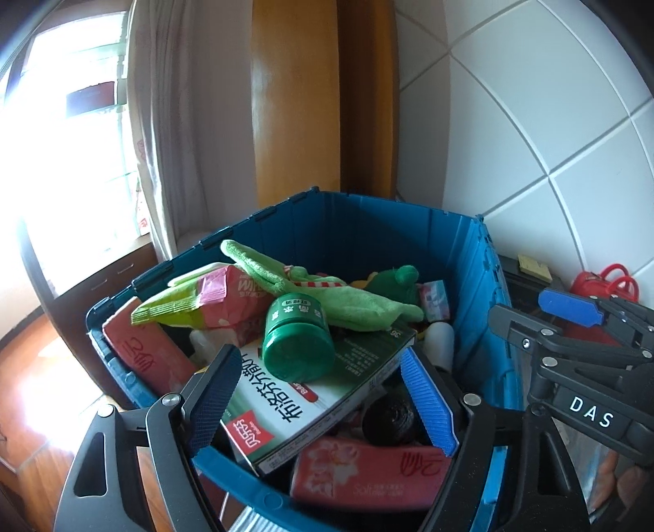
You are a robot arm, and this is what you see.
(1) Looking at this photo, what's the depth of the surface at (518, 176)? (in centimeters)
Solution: 45.6
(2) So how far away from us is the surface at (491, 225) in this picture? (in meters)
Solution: 0.558
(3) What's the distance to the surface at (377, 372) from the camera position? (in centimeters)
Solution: 14.6
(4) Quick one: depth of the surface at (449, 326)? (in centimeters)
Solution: 32.1
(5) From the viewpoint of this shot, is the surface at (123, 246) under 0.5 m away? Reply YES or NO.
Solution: NO
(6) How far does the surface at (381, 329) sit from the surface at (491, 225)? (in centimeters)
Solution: 59.5
